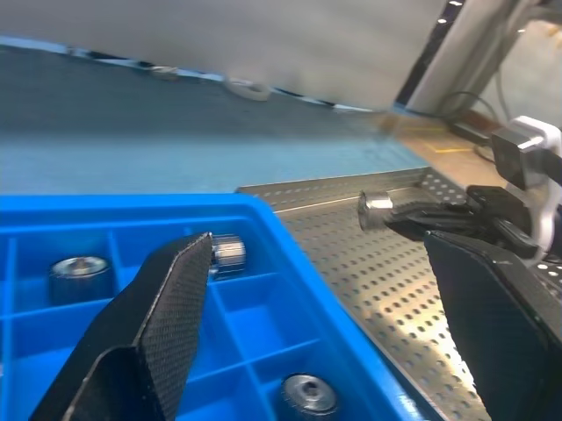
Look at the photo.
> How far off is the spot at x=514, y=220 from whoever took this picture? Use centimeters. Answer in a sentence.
The depth of the spot at x=514, y=220 is 24.7 centimeters.
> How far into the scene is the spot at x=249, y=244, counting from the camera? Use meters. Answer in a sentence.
The range from the camera to the spot at x=249, y=244 is 0.268 meters.
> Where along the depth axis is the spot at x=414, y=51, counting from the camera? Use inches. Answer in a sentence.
In camera coordinates, the spot at x=414, y=51 has a depth of 33.4 inches.
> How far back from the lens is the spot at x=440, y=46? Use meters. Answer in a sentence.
In camera coordinates, the spot at x=440, y=46 has a depth of 0.940 meters.
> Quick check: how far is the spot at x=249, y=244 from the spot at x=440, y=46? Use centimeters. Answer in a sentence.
As the crow flies, the spot at x=249, y=244 to the spot at x=440, y=46 is 95.2 centimeters.
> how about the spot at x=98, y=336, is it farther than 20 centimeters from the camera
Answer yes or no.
no
